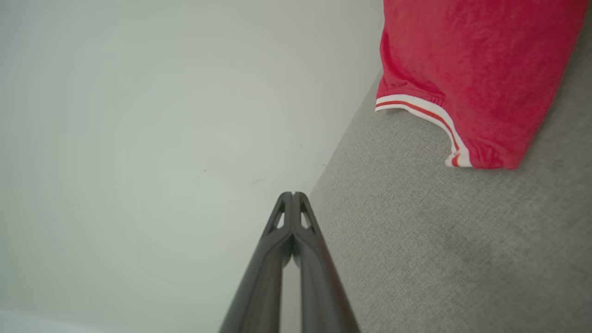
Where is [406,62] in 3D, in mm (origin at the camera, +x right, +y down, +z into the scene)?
(102, -111, 205)

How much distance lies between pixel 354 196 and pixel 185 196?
2.099 ft

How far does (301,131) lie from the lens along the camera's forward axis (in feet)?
2.194

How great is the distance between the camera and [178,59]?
57.4 cm

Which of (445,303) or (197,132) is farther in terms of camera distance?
(197,132)

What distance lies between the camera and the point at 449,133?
17.6cm

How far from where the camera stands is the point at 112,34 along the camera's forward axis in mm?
540

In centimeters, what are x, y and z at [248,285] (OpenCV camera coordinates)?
(-1.3, 2.7, 6.2)

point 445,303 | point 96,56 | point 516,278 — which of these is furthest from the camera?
point 96,56

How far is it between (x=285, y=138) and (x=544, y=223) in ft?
1.995

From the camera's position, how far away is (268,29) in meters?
0.553

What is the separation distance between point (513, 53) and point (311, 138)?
1.853 ft

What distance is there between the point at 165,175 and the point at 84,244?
46.3 centimetres

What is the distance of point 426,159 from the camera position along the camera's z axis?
0.635 ft

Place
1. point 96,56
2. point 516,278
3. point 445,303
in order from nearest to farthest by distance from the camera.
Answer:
point 516,278, point 445,303, point 96,56

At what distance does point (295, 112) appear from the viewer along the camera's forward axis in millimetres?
645

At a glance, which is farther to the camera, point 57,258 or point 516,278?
point 57,258

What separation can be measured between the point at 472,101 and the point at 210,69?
23.95 inches

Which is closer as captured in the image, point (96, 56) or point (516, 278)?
point (516, 278)

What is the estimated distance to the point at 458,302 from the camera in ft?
0.438

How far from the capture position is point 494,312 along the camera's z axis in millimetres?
115

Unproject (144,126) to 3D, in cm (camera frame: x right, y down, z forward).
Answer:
(-43.1, -16.4, 64.4)

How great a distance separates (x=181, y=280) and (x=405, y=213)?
0.982 metres
